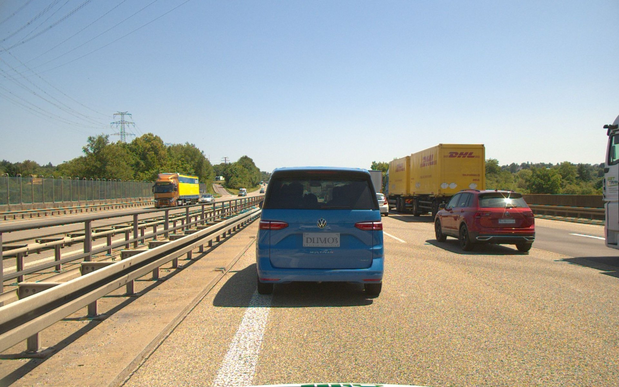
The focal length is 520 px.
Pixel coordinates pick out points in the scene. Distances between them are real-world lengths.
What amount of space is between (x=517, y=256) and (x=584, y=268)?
2149 millimetres

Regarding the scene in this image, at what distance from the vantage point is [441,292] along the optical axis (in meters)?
8.11

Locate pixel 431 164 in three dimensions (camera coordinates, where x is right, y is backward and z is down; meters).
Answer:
(6.72, -29.88, -1.40)

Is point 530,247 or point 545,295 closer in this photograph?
point 545,295

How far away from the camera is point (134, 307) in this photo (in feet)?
21.4

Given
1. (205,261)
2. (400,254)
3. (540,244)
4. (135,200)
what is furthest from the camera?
(135,200)

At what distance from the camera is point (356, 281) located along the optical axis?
23.3 ft

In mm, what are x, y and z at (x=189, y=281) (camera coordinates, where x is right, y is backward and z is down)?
(-2029, -8456, 1414)

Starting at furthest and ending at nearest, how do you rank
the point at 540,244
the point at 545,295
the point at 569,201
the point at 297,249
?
1. the point at 569,201
2. the point at 540,244
3. the point at 545,295
4. the point at 297,249

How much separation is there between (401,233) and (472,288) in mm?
11574

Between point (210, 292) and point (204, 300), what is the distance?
690mm

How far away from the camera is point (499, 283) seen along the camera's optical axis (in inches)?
351

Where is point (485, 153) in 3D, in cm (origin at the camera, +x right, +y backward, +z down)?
(929, -2837, -193)

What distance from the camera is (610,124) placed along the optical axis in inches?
501

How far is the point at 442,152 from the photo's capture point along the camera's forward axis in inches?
1118

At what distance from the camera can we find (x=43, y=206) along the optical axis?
160 ft

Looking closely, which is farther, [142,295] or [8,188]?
[8,188]

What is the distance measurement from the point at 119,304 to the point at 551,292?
6423 mm

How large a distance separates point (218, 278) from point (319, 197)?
2.61 meters

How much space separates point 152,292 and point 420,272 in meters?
5.12

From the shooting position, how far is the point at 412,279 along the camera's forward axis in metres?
9.42

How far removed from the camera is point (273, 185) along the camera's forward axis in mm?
7333

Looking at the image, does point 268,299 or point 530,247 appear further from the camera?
point 530,247
